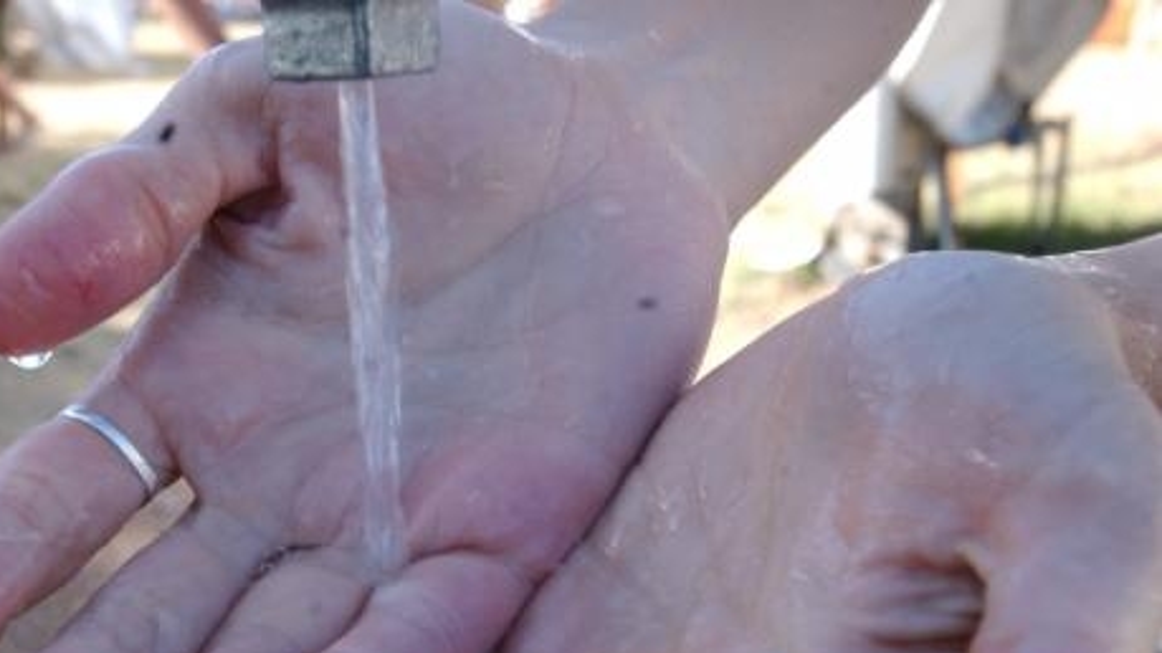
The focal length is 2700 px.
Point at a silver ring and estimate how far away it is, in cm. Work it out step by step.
Location: (117, 444)
Endpoints: (74, 403), (160, 487)
Apparent span = sqrt((160 - 74)^2 + (487 - 403)^2) = 120 px
Real span ≈ 1.9 cm
Distance = focal length * real span / apparent span = 2700 * 1.9 / 120 = 42.8 cm
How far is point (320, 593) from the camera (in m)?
0.413
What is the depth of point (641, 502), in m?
0.416
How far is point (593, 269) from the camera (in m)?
0.451
